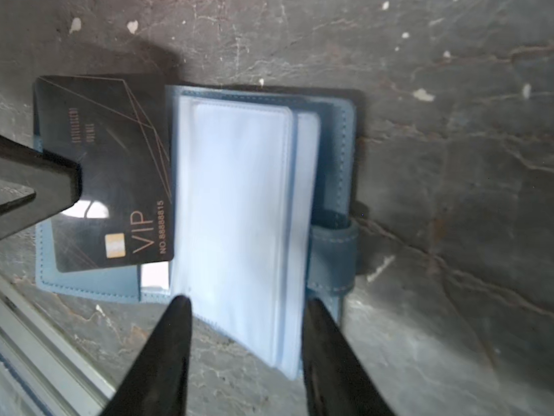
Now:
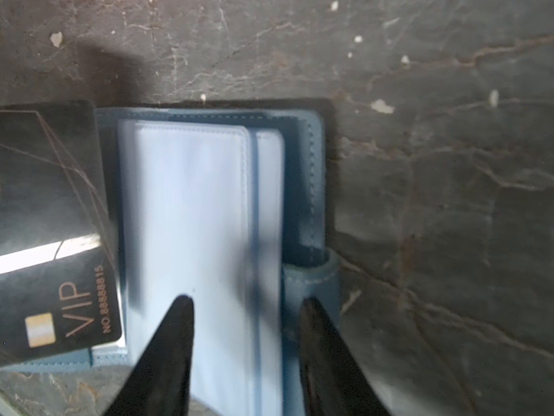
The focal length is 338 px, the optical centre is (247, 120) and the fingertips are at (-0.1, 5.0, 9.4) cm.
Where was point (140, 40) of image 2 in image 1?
[208, 30]
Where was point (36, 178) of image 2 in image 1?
[120, 130]
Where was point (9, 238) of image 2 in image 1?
[97, 174]
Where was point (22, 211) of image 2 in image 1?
[108, 155]
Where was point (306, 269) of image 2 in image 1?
[332, 230]
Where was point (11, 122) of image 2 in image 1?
[105, 87]
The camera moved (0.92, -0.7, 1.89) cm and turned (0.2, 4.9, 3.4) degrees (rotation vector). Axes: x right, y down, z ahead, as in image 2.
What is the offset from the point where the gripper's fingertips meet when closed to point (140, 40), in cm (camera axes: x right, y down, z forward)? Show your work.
Same point in image 1: (208, 30)
Lens distortion: small
Corrected for the turn = (208, 30) rotated by (-0.2, -4.9, -3.4) degrees = (173, 33)
Parallax in x = 173 − 140 = 33 px
Pixels from centre = 173 − 247 = -74 px
Depth = (focal length × move right − pixels from centre × move ahead) / parallax = (338 × 0.92 − (-74) × 1.89) / 33 = (310.96 − (-139.86)) / 33 = 450.82 / 33 = 13.7 cm
Right of the camera ≈ -4.3 cm
Down from the camera ≈ -3.0 cm
From the fingertips = (right, down, depth) − fingertips = (-4.3, -3.0, 13.7) − (-0.1, 5.0, 9.4) = (-4.2, -8.0, 4.3) cm
Would closing now pinch that exact spot? no
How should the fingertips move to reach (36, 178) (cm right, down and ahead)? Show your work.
Same point in image 1: (120, 130)
Lens distortion: small
Corrected for the turn = (120, 130) rotated by (-0.2, -4.9, -3.4) degrees = (87, 140)
Parallax in x = 87 − 36 = 51 px
Pixels from centre = 87 − 247 = -160 px
Depth = (focal length × move right − pixels from centre × move ahead) / parallax = (338 × 0.92 − (-160) × 1.89) / 51 = (310.96 − (-302.4)) / 51 = 613.36 / 51 = 12.0 cm
Right of the camera ≈ -7.5 cm
Down from the camera ≈ 1.9 cm
From the fingertips = (right, down, depth) − fingertips = (-7.5, 1.9, 12.0) − (-0.1, 5.0, 9.4) = (-7.4, -3.1, 2.6) cm
Would closing now pinch that exact spot? no
